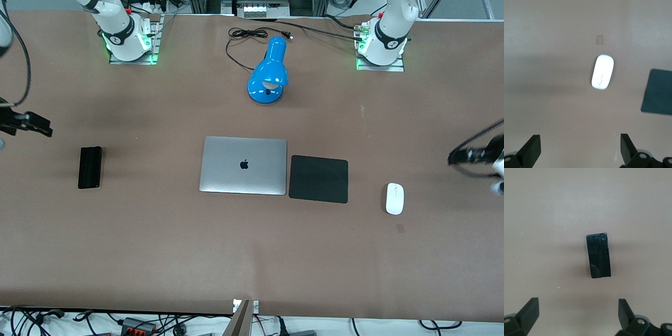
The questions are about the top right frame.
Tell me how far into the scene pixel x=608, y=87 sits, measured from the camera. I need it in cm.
47.1
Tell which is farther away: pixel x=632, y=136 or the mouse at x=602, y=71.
pixel x=632, y=136
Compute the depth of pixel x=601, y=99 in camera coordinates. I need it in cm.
48.4
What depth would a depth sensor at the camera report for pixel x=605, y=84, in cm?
45.6
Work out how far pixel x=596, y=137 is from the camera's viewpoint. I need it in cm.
52.6
